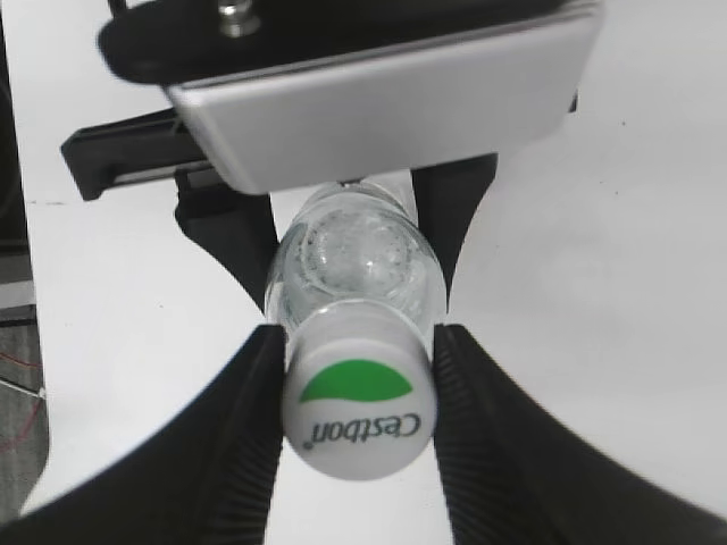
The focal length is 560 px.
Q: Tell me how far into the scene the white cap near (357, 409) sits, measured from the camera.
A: approximately 10 centimeters
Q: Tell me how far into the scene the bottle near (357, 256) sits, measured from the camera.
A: approximately 16 centimeters
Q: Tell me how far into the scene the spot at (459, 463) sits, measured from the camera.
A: approximately 10 centimeters
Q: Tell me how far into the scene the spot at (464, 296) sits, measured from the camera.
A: approximately 29 centimeters
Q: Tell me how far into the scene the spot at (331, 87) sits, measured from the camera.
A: approximately 8 centimeters
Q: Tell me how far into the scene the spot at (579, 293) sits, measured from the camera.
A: approximately 29 centimeters
